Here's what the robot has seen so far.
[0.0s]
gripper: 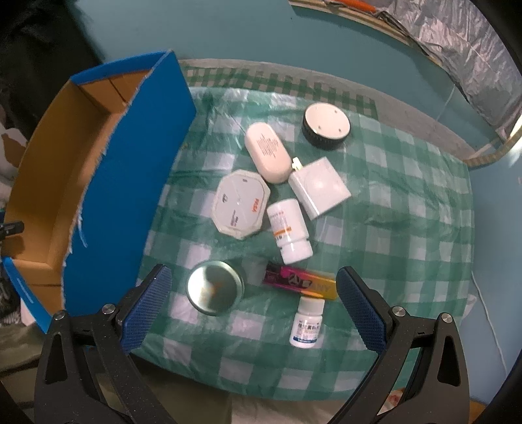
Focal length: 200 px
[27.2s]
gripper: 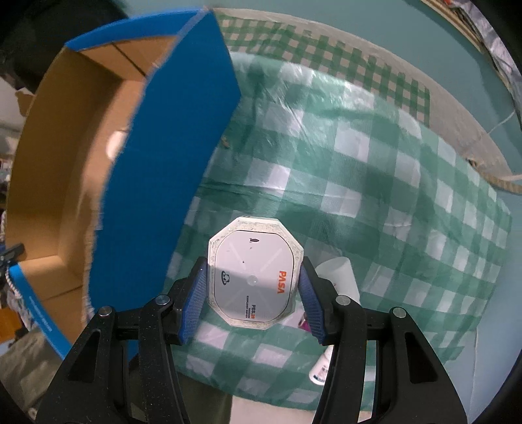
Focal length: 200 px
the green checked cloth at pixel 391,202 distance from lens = 16cm
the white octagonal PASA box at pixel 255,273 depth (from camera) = 10cm
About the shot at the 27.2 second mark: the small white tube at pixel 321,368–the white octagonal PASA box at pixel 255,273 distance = 15cm
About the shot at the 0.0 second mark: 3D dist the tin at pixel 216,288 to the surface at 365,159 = 23cm
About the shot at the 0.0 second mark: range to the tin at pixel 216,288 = 14cm
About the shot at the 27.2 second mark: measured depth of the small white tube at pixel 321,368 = 15cm
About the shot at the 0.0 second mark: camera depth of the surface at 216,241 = 21cm
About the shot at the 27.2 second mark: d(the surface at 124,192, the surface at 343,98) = 20cm
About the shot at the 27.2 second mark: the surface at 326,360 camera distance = 15cm
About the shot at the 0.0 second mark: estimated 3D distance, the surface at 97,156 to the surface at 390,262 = 44cm
